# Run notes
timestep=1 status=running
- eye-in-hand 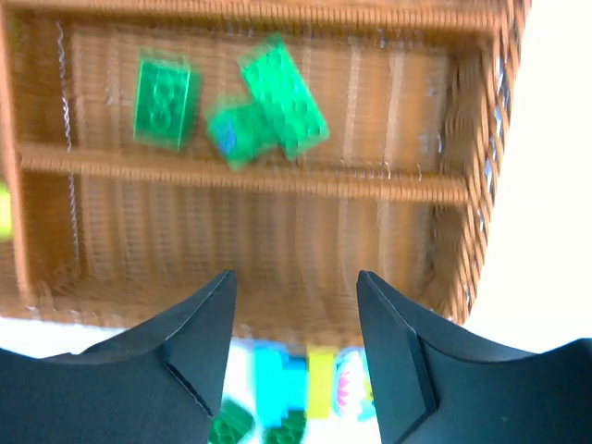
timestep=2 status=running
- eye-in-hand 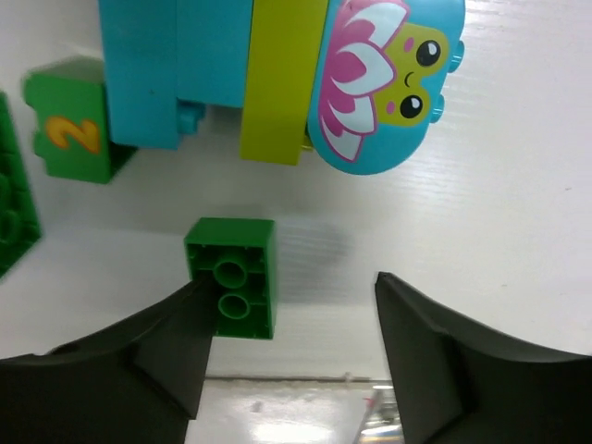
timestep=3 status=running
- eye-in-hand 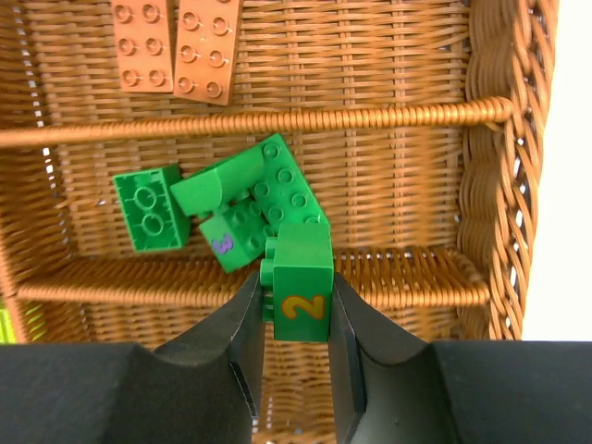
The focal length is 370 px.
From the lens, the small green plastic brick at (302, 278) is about 0.116m away.
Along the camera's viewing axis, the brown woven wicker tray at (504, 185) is 0.165m out.
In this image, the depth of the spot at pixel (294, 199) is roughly 0.210m.
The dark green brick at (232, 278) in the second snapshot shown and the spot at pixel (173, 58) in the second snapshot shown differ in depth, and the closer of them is the spot at pixel (173, 58) in the second snapshot shown.
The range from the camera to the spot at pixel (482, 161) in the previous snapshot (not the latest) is 0.155m.
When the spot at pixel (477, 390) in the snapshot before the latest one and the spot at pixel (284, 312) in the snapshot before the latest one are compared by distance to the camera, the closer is the spot at pixel (477, 390) in the snapshot before the latest one.
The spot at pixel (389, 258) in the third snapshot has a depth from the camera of 0.221m.
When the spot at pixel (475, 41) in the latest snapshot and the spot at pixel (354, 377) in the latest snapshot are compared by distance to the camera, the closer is the spot at pixel (354, 377) in the latest snapshot.
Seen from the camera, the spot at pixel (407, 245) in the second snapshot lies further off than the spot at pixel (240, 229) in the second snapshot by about 0.031m.
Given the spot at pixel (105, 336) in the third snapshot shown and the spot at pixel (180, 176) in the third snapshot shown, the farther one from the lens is the spot at pixel (105, 336) in the third snapshot shown.
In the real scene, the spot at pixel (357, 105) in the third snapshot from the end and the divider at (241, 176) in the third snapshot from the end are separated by 0.096m, point to point.
